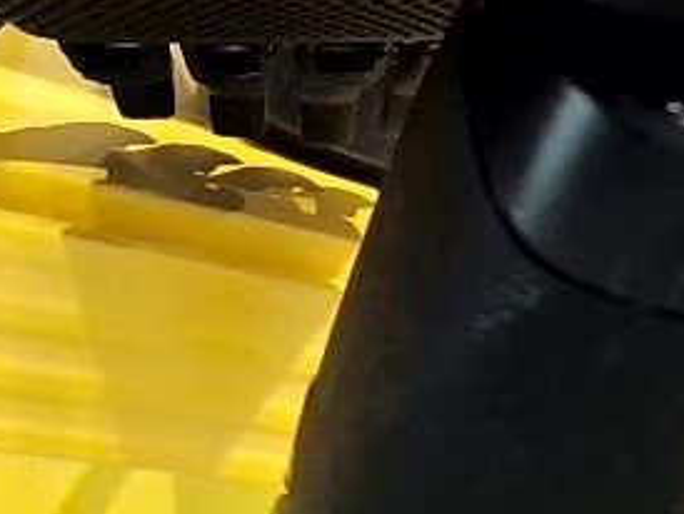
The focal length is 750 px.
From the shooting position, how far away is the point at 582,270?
6.2 cm

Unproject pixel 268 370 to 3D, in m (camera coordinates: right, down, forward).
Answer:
(-0.015, 0.022, 0.150)

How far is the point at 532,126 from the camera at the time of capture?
58 millimetres

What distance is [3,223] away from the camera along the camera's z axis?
139 millimetres

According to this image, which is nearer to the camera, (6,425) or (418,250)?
(418,250)

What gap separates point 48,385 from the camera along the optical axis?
147 millimetres

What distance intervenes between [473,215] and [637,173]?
1.3 cm

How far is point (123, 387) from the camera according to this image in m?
0.148

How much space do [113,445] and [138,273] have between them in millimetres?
36

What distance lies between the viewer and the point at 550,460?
2.73 inches

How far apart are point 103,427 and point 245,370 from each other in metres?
0.030

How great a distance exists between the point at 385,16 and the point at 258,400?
9.4cm

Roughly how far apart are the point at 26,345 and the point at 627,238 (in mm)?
121

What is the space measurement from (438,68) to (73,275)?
9.7 centimetres

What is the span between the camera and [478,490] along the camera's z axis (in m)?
0.073

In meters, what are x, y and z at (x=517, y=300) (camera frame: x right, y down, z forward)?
(0.015, 0.004, 0.065)

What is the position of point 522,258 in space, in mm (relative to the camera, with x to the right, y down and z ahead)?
(15, 0, 63)

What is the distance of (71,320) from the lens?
0.143 metres

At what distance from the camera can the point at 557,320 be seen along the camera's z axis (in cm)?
6.4

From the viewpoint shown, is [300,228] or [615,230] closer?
[615,230]
